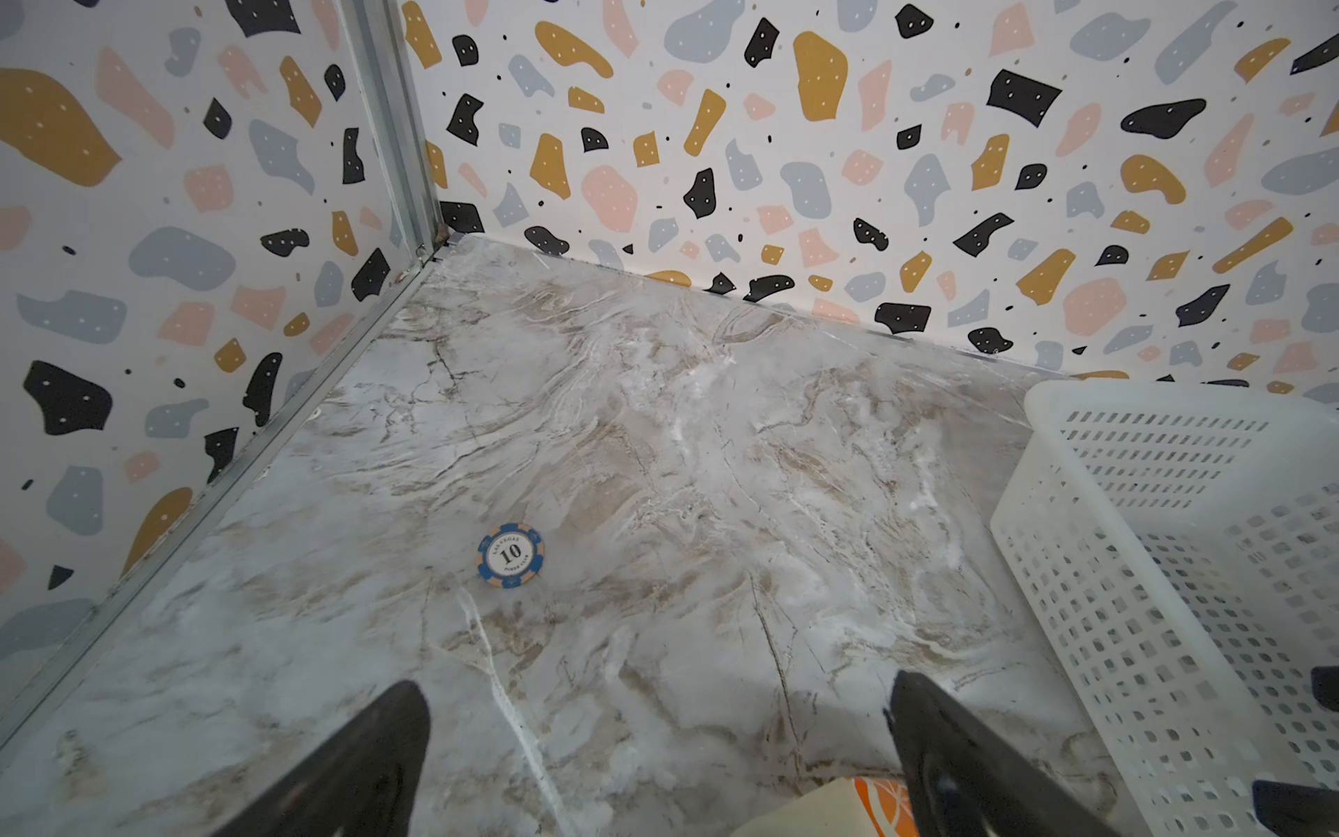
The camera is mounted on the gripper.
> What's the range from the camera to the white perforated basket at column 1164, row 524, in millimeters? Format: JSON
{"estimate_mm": 389}
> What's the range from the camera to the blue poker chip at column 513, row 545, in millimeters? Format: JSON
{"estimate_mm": 294}
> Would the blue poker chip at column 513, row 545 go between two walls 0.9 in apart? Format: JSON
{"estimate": false}
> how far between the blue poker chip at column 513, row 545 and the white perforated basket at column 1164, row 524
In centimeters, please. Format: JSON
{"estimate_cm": 51.9}
